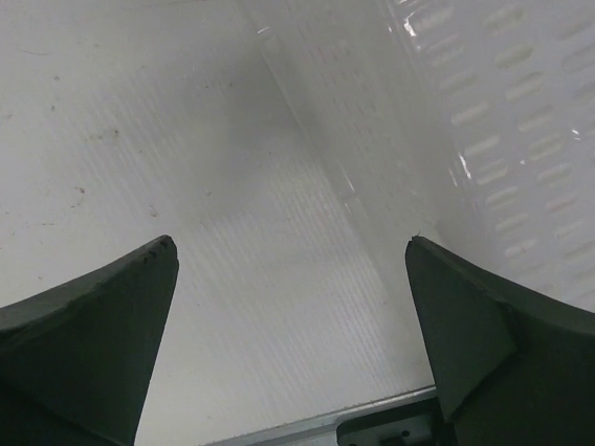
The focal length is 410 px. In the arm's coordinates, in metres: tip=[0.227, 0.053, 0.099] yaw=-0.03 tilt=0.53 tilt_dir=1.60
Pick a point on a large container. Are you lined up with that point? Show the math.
Large container: at (525, 132)
Going straight down, the gripper lands at: (298, 179)
Offset right in the picture: about 0.118 m
Offset up in the picture: about 0.028 m
Picture right, in the arm's axes = (cos(yaw), sin(yaw)) = (cos(-0.03), sin(-0.03)) = (1.000, -0.030)
Picture up, in the arm's axes = (-sin(yaw), cos(yaw)) = (0.030, 1.000)
Move = offset right * picture right + offset up * picture up = 0.118 * (1.000, -0.030) + 0.028 * (0.030, 1.000) = (0.119, 0.024) m
Goal = tip + move = (0.227, 0.053) + (0.119, 0.024) = (0.346, 0.077) m
Distance to move = sqrt(0.119^2 + 0.024^2) = 0.121 m
Lined up (within 0.02 m)? 0.121 >= 0.02, so no
